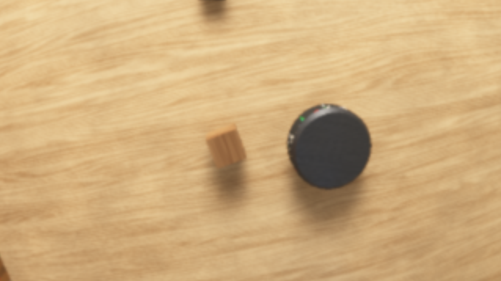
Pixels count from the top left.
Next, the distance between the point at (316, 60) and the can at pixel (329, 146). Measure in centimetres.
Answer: 9.0 cm
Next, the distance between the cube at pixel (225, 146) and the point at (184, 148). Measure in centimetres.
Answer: 5.4 cm
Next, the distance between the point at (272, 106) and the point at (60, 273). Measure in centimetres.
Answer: 34.2 cm
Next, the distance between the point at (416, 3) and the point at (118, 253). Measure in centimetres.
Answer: 44.9 cm
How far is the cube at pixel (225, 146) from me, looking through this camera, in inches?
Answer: 14.1 in
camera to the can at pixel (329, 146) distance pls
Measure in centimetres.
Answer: 36.1 cm
